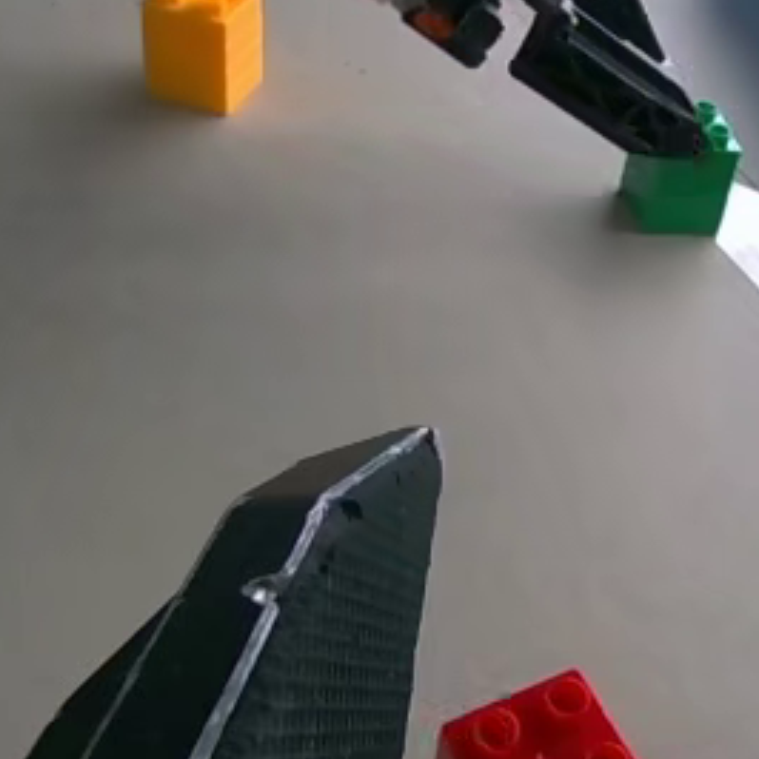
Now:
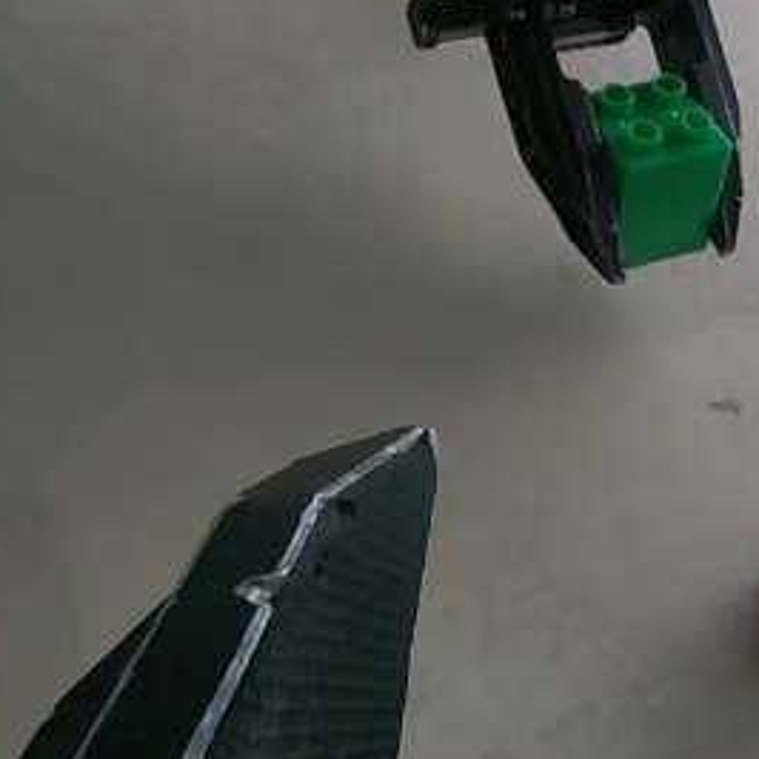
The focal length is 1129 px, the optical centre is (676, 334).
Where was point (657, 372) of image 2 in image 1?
hidden
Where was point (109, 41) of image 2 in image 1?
out of view
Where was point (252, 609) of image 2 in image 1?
on the gripper
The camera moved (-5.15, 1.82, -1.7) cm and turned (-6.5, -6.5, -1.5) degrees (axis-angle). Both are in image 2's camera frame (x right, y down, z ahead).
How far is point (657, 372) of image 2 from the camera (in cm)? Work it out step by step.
Match in image 1: hidden, so can't triangulate
Estimated depth ≈ 30.6 cm
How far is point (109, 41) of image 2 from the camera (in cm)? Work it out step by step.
Match in image 1: out of view, so can't triangulate
Estimated depth ≈ 34.3 cm
